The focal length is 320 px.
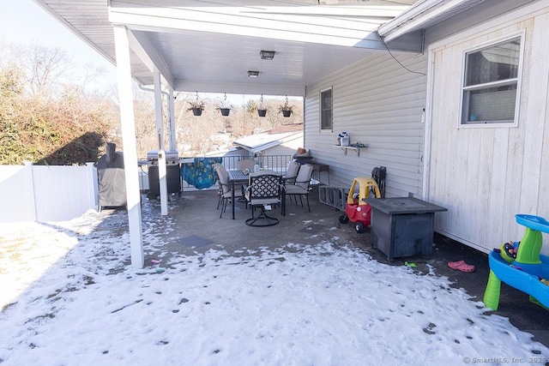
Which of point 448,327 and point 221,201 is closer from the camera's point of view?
point 448,327

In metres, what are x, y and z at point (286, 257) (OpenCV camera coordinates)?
(0.14, 0.86, 3.69)

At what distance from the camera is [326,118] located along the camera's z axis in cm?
796

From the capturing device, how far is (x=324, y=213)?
19.1 feet

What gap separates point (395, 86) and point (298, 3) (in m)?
2.17

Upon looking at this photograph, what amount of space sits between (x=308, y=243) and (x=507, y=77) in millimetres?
2821

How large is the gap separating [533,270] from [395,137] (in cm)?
303

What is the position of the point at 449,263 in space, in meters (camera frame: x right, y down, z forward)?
(1.90, 0.87, 3.46)

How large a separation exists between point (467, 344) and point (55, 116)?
8244 mm

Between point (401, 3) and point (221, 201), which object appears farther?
point (221, 201)

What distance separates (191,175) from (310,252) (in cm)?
528

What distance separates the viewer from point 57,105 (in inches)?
288

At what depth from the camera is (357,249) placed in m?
3.94

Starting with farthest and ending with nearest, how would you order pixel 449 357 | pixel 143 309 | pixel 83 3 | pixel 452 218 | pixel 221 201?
pixel 221 201
pixel 452 218
pixel 83 3
pixel 143 309
pixel 449 357

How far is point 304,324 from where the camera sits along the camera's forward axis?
238cm

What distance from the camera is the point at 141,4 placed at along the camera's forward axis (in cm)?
324

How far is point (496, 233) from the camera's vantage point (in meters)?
3.36

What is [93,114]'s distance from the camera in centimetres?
782

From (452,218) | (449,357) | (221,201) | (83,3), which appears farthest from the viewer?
(221,201)

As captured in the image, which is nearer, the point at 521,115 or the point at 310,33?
the point at 521,115

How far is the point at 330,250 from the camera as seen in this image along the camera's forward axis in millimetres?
3912

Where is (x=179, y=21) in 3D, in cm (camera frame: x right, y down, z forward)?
(-101, -173, 341)

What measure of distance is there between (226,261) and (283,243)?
0.89m
